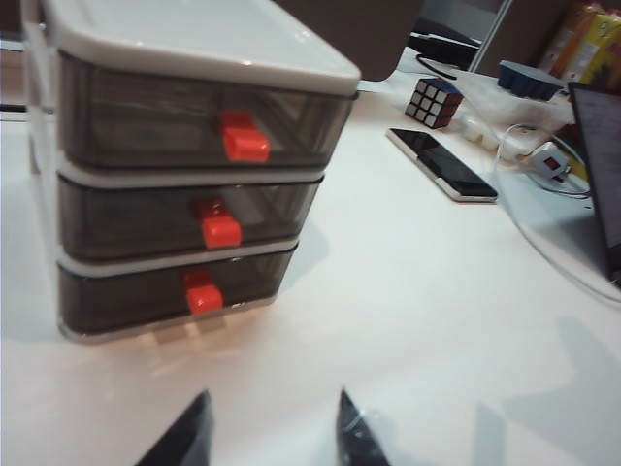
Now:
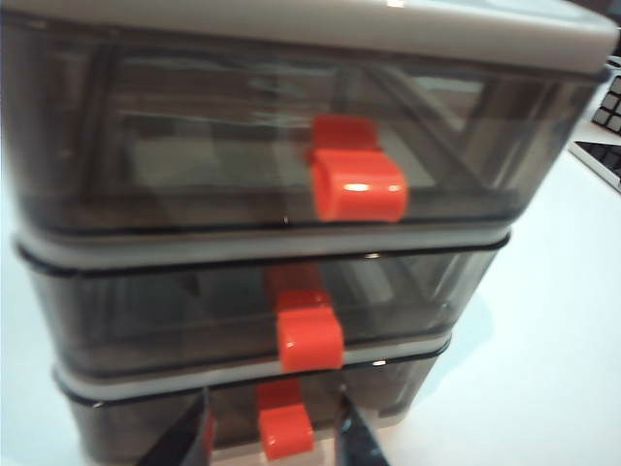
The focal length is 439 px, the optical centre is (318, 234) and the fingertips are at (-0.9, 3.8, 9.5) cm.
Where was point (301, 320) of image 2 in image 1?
[217, 221]
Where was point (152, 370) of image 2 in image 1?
[126, 257]
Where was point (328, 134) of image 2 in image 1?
[229, 120]
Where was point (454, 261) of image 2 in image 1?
[296, 192]
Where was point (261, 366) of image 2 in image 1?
[191, 256]
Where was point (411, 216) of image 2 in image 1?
[272, 164]
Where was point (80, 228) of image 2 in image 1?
[95, 165]
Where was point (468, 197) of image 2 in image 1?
[301, 155]
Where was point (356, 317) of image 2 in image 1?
[245, 226]
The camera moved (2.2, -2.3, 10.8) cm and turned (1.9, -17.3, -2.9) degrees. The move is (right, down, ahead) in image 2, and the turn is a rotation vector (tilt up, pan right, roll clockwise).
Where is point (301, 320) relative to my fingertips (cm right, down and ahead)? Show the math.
Same point in image 1: (217, 221)
Lens distortion: small
With the camera's turn undone = (217, 221) rotated by (-1.9, 17.3, 2.9) degrees = (352, 234)
Parallax in y = 234 − 320 = -86 px
Pixels from centre = 234 − 234 = 0 px
Depth = (focal length × move down − pixels from centre × move ahead) ÷ parallax = (439 × (-2.3) − 0 × 10.8) ÷ (-86) = (-1009.7 − 0) ÷ (-86) = -1009.7 ÷ (-86) = 11.7 cm
Right of the camera = (x − centre x) × depth ÷ focal length = (301 − 318) × 11.7 ÷ 439 = -0.5 cm
Down from the camera = (y − centre y) × depth ÷ focal length = (320 − 234) × 11.7 ÷ 439 = 2.3 cm
Offset = (right, down, depth) − fingertips = (-0.5, 2.3, 11.7) − (-0.9, 3.8, 9.5) = (0.4, -1.5, 2.2) cm
Would closing now pinch that exact spot? no
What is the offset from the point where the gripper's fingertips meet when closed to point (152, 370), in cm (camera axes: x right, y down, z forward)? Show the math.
Same point in image 1: (126, 257)
Lens distortion: small
With the camera's turn undone = (126, 257) rotated by (-1.9, 17.3, 2.9) degrees = (268, 264)
Parallax in x = 268 − 152 = 116 px
Pixels from centre = 268 − 318 = -50 px
Depth = (focal length × move right − pixels from centre × move ahead) ÷ parallax = (439 × 2.2 − (-50) × 10.8) ÷ 116 = (965.8 − (-540)) ÷ 116 = 1505.8 ÷ 116 = 13.0 cm
Right of the camera = (x − centre x) × depth ÷ focal length = (152 − 318) × 13.0 ÷ 439 = -4.9 cm
Down from the camera = (y − centre y) × depth ÷ focal length = (370 − 234) × 13.0 ÷ 439 = 4.0 cm
Offset = (right, down, depth) − fingertips = (-4.9, 4.0, 13.0) − (-0.9, 3.8, 9.5) = (-4.0, 0.2, 3.5) cm
Would closing now pinch that exact spot? no
